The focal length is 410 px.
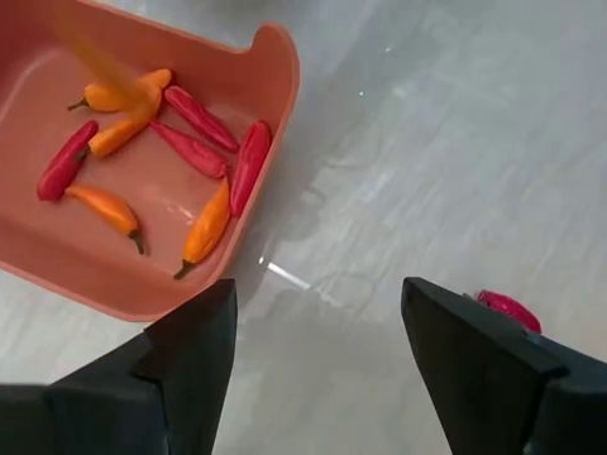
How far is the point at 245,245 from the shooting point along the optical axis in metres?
0.24

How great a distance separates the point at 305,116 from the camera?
258 mm

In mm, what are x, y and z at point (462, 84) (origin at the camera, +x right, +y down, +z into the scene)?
(100, -91, 265)

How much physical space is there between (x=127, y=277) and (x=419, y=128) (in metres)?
0.20

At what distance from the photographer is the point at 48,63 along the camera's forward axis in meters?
0.26

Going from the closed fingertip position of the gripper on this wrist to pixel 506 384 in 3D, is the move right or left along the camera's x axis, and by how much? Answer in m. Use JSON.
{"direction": "right", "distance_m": 0.028}

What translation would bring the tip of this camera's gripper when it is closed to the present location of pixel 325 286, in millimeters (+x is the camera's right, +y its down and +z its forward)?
(8, 14, 127)

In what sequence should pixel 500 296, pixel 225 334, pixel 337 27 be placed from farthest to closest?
pixel 337 27
pixel 500 296
pixel 225 334

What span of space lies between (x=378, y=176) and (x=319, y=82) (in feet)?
0.24

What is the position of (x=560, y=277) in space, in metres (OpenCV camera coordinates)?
(0.147, 0.029, 0.242)

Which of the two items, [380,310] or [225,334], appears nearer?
[225,334]

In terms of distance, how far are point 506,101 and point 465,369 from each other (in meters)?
0.23

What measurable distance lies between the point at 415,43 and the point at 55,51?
23.3 centimetres

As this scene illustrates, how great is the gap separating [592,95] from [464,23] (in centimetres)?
9.1

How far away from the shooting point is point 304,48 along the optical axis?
0.27 meters

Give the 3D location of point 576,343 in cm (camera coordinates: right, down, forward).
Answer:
(15.1, 6.5, 23.4)

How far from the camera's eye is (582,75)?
268 millimetres

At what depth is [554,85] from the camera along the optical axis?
0.27 m

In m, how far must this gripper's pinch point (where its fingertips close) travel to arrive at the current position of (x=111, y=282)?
0.13

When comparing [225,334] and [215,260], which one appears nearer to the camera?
[225,334]

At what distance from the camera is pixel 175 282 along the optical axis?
229 millimetres

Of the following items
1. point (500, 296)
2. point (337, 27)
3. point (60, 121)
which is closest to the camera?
point (500, 296)

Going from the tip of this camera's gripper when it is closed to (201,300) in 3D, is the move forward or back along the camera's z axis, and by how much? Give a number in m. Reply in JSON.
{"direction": "back", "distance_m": 0.021}

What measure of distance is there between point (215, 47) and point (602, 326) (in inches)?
10.27

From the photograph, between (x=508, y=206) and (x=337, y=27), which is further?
(x=337, y=27)

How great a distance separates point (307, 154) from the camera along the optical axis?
0.25 metres

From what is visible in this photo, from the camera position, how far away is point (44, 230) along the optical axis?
9.17 inches
